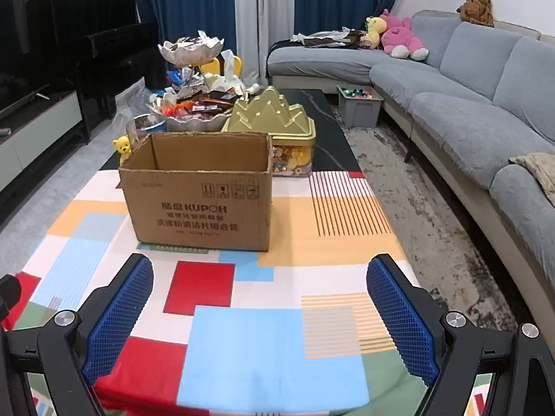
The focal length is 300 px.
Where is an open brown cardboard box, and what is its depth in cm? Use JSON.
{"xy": [202, 193], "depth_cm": 43.2}
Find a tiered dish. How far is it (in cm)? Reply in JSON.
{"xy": [189, 50], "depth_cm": 76.5}
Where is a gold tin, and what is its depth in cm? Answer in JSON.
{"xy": [272, 121], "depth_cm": 64.1}
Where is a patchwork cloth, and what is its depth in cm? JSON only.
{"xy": [269, 317], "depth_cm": 38.2}
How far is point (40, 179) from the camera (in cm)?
148.8
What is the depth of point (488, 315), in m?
0.68
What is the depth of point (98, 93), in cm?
199.0
